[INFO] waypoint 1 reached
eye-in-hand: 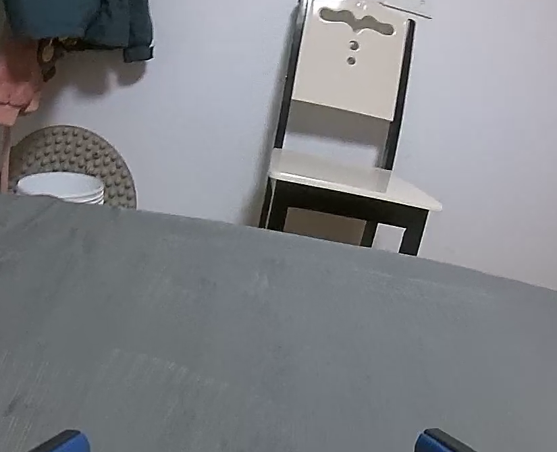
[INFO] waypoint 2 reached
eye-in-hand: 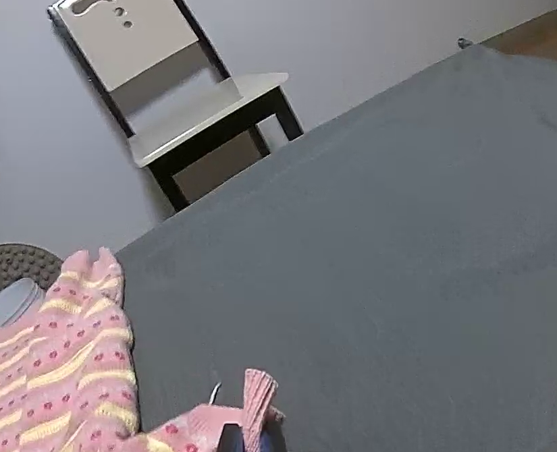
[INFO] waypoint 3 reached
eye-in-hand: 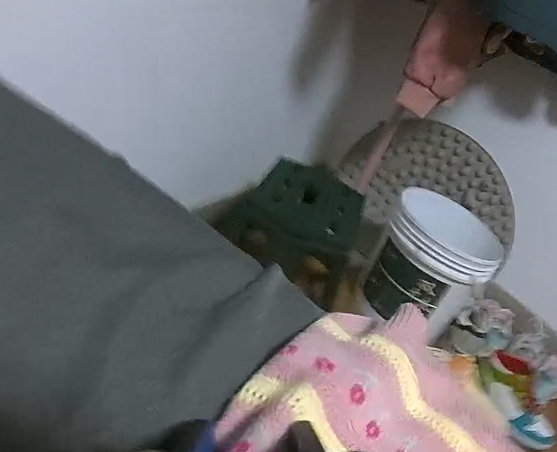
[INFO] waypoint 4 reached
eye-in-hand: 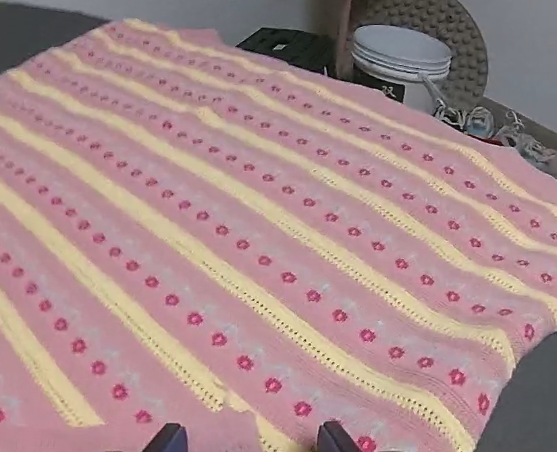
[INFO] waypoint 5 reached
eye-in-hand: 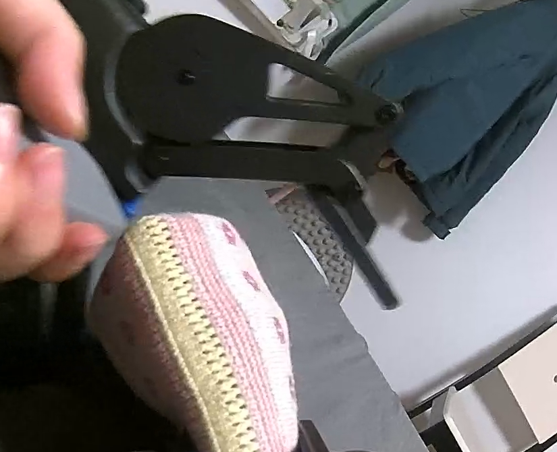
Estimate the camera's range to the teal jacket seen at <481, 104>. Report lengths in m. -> About 1.25 m
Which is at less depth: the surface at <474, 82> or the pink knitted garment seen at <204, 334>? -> The pink knitted garment seen at <204, 334>
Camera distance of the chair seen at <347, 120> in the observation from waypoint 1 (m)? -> About 1.54 m
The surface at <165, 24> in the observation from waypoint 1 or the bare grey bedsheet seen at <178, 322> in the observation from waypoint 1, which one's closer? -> The bare grey bedsheet seen at <178, 322> in the observation from waypoint 1
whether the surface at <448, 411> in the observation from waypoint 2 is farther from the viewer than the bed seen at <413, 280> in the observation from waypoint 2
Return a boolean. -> False
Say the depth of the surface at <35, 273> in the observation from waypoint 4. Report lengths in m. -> About 0.20 m
